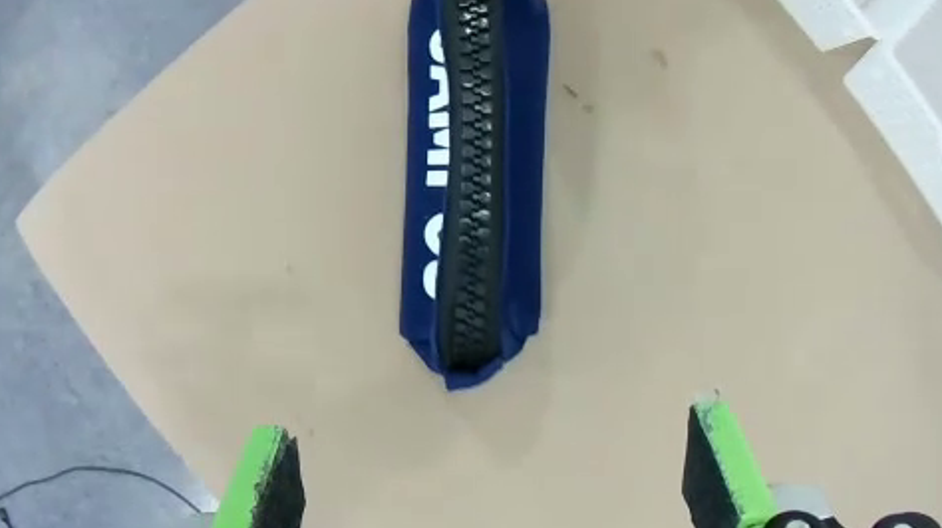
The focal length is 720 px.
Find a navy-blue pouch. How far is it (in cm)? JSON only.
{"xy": [479, 16], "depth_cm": 31.8}
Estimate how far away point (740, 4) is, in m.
0.410
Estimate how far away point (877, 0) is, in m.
0.390
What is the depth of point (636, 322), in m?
0.398
